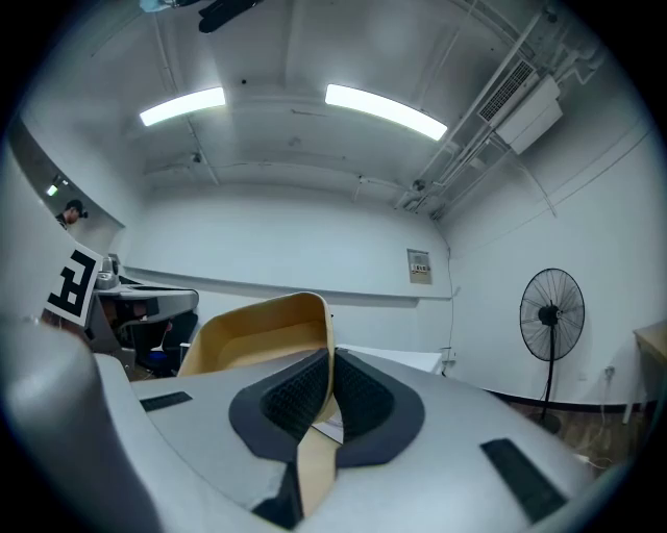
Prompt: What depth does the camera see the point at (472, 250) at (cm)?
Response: 203 cm.

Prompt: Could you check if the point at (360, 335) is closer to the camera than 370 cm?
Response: Yes.

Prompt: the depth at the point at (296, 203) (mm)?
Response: 2310 mm.

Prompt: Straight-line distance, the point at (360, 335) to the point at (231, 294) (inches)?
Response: 71 in.

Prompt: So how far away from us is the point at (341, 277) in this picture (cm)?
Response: 209 cm.

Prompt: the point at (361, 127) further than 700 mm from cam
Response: Yes.

